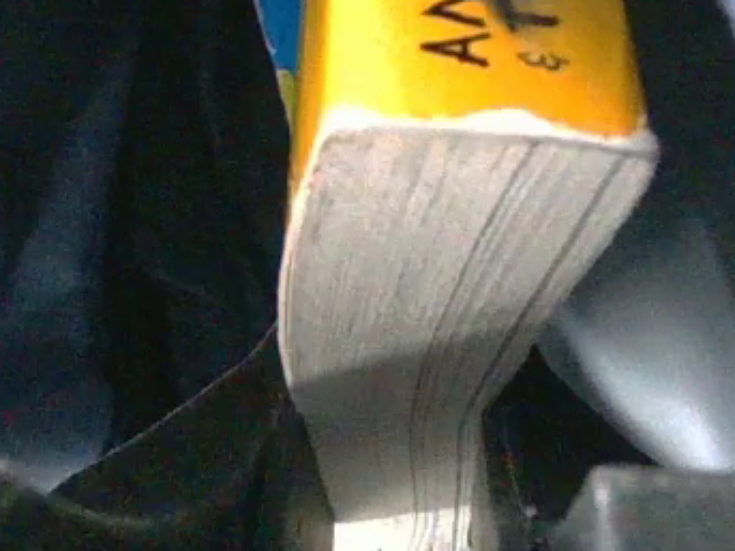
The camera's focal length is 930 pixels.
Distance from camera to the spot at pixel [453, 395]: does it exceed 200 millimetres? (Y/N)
N.
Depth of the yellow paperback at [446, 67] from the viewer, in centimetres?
The camera is 7.0 centimetres from the yellow paperback at [446, 67].
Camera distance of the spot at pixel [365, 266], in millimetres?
82 millimetres, roughly.
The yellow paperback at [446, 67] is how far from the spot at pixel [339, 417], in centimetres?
It comes to 3.9 centimetres.
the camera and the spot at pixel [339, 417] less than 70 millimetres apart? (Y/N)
N.
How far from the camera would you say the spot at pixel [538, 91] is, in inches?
Approximately 2.7 inches.
